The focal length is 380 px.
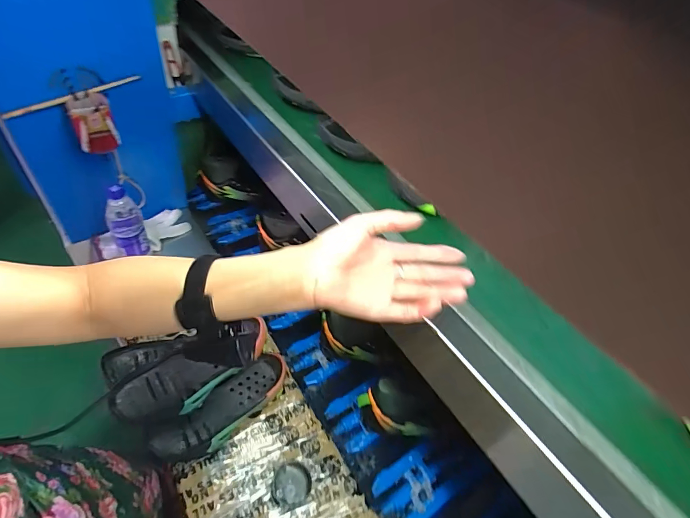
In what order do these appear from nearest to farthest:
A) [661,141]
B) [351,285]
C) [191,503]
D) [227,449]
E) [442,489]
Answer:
[351,285]
[661,141]
[191,503]
[227,449]
[442,489]

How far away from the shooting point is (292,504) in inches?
23.28

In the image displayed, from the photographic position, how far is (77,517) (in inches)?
14.42

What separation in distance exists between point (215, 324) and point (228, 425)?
0.345 meters

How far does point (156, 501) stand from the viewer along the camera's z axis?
2.078 feet

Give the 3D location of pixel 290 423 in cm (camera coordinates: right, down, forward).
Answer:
(-9.7, 28.4, 67.2)

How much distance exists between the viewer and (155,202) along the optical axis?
0.927m

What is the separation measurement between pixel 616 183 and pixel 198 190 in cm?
89.8

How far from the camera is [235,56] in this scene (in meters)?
0.743

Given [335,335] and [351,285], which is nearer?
[351,285]

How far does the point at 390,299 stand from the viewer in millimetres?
370

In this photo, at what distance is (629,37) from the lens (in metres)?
0.375

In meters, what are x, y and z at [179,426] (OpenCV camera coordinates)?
(-0.272, 0.271, 0.617)

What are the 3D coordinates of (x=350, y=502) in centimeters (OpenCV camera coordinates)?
(0.4, 37.5, 61.4)

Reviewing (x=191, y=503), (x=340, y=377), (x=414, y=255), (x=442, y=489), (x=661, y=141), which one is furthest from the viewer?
(x=340, y=377)

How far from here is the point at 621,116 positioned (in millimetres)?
449

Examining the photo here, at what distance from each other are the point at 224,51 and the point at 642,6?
67.2 cm

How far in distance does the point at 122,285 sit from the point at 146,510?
1.525ft

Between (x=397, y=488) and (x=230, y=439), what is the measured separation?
0.291 m

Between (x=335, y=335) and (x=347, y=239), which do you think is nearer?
(x=347, y=239)

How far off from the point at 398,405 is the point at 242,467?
0.269 meters

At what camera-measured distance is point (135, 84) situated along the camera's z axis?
2.485 feet

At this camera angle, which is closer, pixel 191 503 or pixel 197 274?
pixel 197 274
